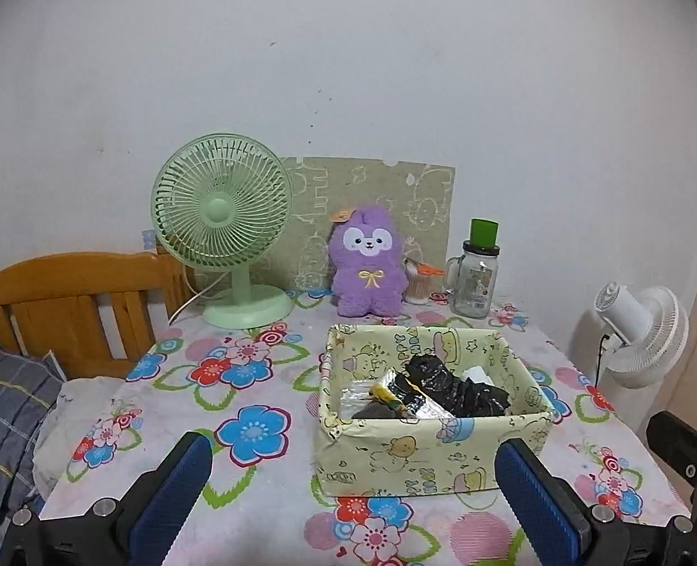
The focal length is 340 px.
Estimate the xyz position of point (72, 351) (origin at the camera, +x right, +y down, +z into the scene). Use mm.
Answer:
(-780, 155, 719)

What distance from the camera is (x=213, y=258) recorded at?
0.49m

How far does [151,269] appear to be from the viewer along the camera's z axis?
2.195 feet

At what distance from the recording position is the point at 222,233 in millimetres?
473

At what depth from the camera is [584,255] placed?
75.4 cm

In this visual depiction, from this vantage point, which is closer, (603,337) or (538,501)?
(538,501)

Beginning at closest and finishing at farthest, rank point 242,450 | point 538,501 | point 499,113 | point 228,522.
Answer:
point 538,501 < point 228,522 < point 242,450 < point 499,113

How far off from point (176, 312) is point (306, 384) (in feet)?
1.40

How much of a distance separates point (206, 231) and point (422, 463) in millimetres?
414

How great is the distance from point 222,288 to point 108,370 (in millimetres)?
436

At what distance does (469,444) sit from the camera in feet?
0.75

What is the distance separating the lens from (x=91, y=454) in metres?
0.27

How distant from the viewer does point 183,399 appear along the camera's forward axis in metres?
0.38

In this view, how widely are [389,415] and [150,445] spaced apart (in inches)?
10.43

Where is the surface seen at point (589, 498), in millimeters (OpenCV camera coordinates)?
(249, 206, 230)

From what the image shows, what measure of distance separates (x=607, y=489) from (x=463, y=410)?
0.20m

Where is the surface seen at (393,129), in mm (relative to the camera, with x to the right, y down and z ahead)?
(90, -320, 651)

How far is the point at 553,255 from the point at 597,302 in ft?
0.55

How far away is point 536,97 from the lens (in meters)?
0.62

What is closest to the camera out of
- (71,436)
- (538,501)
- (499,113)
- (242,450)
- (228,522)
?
(538,501)

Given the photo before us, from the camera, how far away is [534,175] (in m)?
0.69

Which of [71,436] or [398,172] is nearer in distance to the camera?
[71,436]

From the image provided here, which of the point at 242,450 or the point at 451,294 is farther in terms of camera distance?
the point at 451,294
